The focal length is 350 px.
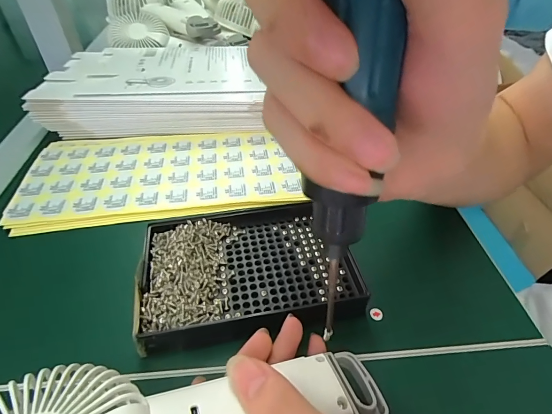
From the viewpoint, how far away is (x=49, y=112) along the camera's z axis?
0.359 meters

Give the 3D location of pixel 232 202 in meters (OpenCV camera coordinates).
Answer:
(-0.038, -0.004, 0.301)

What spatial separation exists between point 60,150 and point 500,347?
410mm

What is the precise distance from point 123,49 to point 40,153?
0.598ft

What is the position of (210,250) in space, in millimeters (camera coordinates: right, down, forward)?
(-46, 31, 244)

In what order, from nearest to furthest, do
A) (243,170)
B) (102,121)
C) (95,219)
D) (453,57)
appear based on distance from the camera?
(453,57) → (95,219) → (243,170) → (102,121)

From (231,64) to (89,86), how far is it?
0.523 feet

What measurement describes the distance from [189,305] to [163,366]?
0.120 ft

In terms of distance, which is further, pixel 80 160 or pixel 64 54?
pixel 64 54

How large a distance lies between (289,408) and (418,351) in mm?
114

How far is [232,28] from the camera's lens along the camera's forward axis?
0.552 meters

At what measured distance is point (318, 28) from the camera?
94 millimetres

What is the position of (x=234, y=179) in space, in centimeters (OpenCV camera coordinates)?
(-3.9, -2.5, 32.1)

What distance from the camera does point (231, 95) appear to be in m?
0.365

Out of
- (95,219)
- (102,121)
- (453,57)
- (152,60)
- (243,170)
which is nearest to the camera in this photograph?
(453,57)

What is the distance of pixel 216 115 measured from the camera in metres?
0.371

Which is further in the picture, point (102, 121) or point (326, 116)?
point (102, 121)

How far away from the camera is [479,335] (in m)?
0.215

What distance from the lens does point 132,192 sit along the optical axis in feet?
1.004

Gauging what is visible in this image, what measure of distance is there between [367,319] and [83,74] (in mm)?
389

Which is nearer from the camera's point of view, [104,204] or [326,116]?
[326,116]

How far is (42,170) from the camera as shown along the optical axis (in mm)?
328

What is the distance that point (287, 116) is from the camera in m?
0.110
